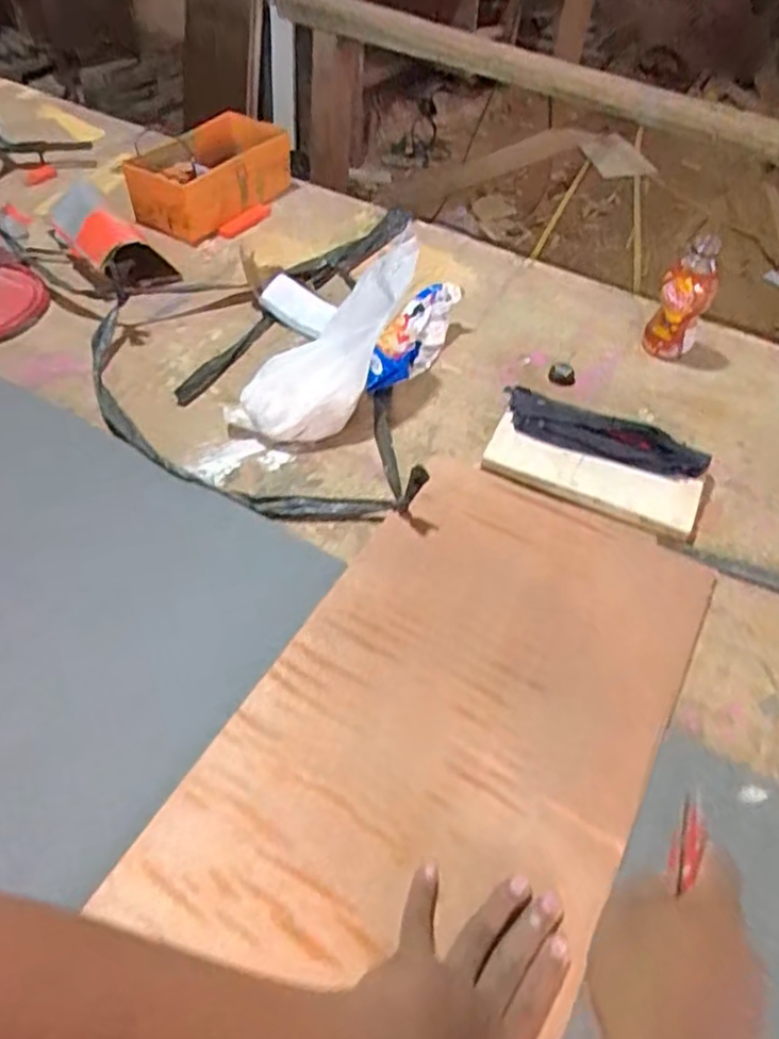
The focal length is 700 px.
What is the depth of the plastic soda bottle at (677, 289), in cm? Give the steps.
Endpoints: (713, 234), (655, 358)
Real size ≈ 16.2 cm
Size in the image = √((713 − 655)² + (358 − 234)²) = 137 px
Depth = focal length × real size ÷ size in the image = 700 × 16.2 ÷ 137 = 82.8 cm
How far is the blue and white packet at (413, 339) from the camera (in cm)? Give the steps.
Endpoints: (446, 282), (379, 393)
Real size ≈ 15.0 cm
Size in the image = √((446 − 379)² + (393 − 282)²) = 130 px
Depth = focal length × real size ÷ size in the image = 700 × 15.0 ÷ 130 = 80.8 cm
